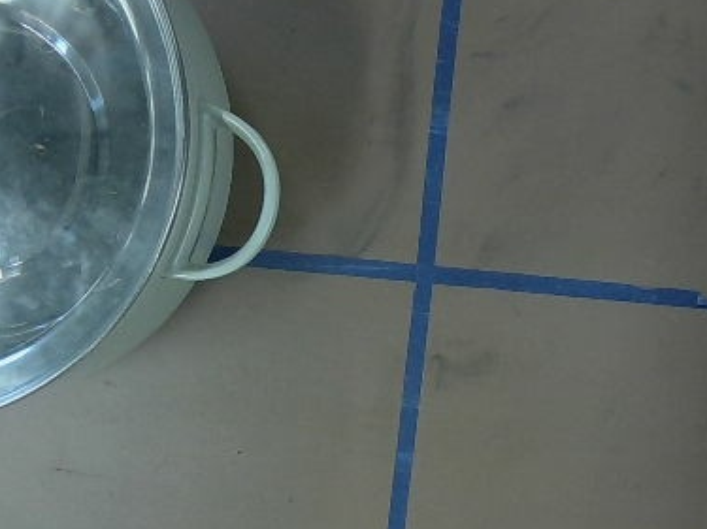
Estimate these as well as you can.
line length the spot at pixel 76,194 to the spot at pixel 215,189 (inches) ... 2.3
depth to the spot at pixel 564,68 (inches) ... 18.8
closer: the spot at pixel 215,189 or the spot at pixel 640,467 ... spot at pixel 215,189
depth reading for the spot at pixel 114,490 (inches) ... 19.0
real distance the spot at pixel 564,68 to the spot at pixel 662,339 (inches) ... 6.3
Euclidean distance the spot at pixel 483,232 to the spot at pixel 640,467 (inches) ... 6.4
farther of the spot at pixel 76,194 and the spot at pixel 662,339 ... spot at pixel 662,339
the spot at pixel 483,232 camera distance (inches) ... 18.9
